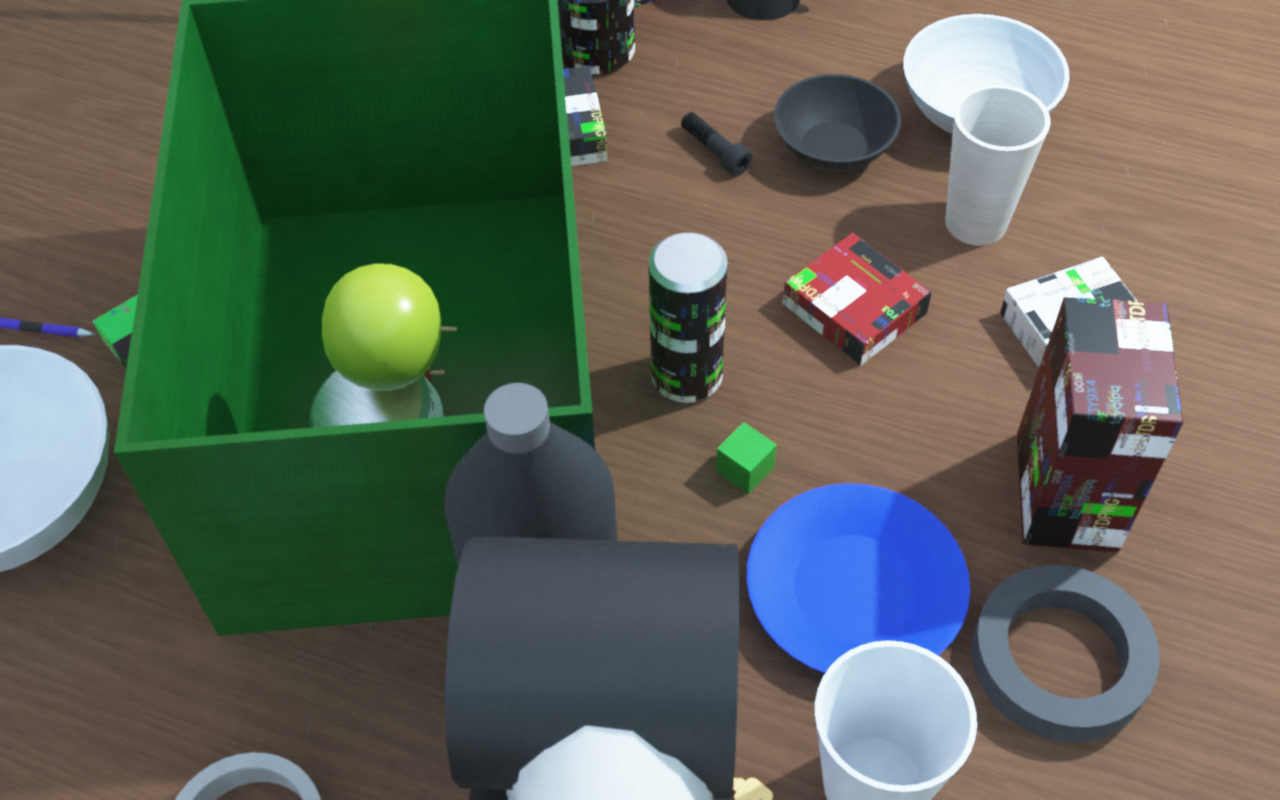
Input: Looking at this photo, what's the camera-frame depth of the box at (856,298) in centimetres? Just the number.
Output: 108.5
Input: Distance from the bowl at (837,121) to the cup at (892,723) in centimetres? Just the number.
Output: 55.2
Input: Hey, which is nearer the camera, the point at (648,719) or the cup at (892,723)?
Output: point at (648,719)
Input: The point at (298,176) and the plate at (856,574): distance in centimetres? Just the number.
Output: 53.7
